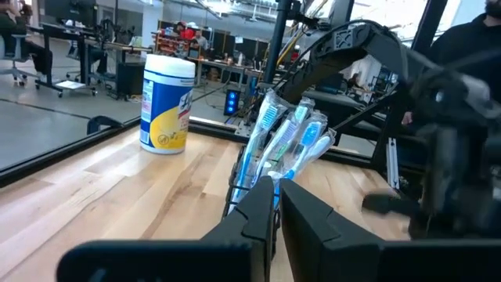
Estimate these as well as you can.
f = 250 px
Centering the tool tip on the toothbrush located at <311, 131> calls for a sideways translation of 6.7 centimeters right.
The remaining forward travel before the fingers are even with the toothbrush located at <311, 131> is 22.3 centimeters.
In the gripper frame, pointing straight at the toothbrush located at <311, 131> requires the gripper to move down.
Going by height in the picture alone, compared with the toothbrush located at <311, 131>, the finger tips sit lower.
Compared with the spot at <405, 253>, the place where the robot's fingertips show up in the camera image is higher.
